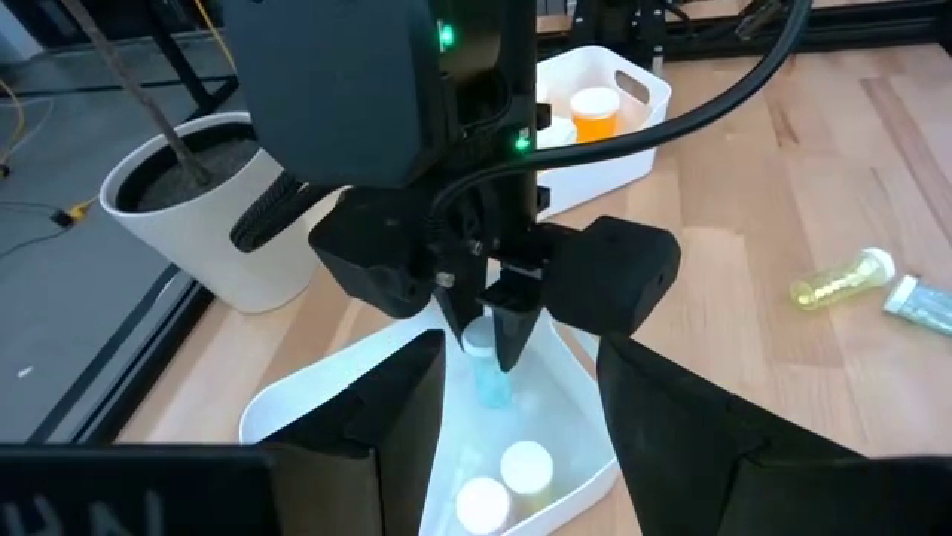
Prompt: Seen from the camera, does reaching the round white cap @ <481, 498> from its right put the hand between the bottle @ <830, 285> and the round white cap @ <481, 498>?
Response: yes

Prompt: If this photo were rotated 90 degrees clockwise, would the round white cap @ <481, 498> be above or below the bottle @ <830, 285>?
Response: above

